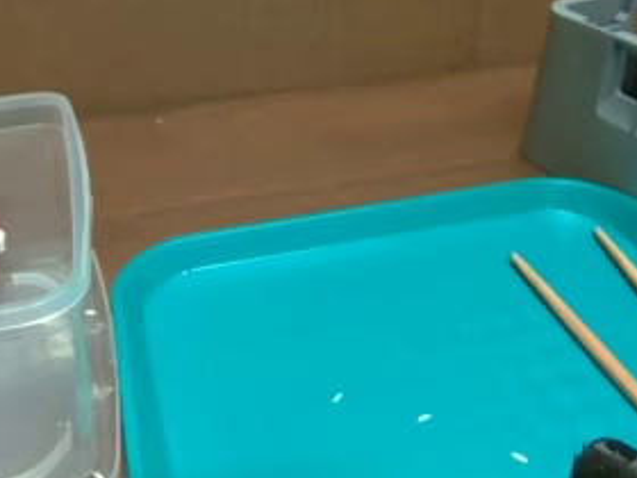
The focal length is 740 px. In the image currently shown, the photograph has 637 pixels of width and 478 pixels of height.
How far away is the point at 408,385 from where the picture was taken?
34.1 centimetres

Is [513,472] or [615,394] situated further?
[615,394]

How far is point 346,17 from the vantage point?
60.8 centimetres

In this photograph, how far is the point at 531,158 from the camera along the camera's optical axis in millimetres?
529

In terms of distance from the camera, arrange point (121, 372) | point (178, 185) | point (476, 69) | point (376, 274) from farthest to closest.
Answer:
point (476, 69), point (178, 185), point (376, 274), point (121, 372)

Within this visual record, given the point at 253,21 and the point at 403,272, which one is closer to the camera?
the point at 403,272

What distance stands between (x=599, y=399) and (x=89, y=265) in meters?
0.224

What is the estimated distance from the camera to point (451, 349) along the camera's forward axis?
362 millimetres

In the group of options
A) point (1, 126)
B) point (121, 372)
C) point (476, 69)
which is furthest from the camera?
point (476, 69)

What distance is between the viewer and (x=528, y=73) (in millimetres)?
658

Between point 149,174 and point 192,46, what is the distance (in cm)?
13.4

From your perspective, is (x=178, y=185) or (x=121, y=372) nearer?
(x=121, y=372)

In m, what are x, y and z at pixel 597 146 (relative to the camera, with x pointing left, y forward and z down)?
(-0.167, 0.471, -0.057)

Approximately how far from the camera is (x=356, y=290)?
398 millimetres

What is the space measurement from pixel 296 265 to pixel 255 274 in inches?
0.95

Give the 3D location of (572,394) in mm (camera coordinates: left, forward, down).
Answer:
(-108, 338, 67)

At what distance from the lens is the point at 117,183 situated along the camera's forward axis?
50.3cm

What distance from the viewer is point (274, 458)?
0.306 m

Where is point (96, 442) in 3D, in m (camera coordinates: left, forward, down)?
(0.090, 0.294, 0.083)

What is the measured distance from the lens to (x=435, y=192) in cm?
49.2

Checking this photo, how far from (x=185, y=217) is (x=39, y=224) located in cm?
10.0

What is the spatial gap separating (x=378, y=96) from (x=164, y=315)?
1.031 feet

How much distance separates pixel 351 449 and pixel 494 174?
0.262 m
